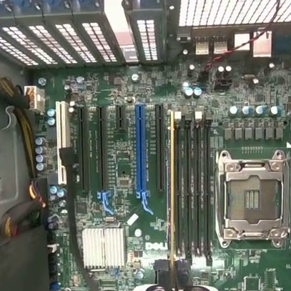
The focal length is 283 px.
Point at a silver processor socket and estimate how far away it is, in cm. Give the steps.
Pixel: (251, 196)
Opposite edges: (251, 160), (252, 239)
Apparent size = √((252 − 251)² + (239 − 160)²) = 79 px
Real size ≈ 8.2 cm
Distance = focal length × real size / apparent size = 283 × 8.2 / 79 = 29.4 cm
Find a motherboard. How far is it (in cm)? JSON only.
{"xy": [118, 172], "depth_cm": 30.3}
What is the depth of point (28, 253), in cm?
25.2
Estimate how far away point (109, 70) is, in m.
0.297
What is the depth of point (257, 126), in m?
0.291
